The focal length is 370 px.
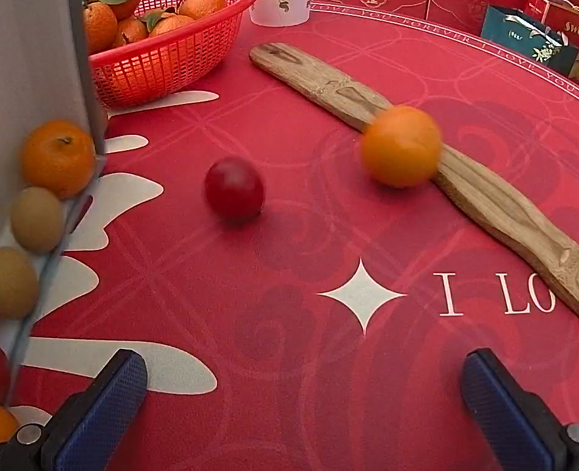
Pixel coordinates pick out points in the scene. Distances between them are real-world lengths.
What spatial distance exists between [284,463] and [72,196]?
143 mm

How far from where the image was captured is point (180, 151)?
180mm

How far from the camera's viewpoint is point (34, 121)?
0.129 metres

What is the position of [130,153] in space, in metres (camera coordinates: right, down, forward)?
(-0.084, -0.044, 0.181)

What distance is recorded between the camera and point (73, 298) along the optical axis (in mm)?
130

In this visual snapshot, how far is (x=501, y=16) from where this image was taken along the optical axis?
87.0 centimetres

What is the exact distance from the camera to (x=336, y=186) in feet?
0.527

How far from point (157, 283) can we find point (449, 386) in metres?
0.109

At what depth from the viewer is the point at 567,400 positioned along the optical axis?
0.097 meters

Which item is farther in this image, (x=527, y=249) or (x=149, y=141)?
(x=149, y=141)

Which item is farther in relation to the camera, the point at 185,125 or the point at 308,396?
the point at 185,125

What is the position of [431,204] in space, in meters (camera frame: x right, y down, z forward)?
(0.061, -0.014, 0.153)

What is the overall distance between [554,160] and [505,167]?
1.68 inches

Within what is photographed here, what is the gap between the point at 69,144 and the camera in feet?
0.440

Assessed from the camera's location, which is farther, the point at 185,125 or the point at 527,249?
the point at 185,125

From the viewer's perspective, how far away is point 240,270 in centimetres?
13.6

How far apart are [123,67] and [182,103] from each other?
0.155ft

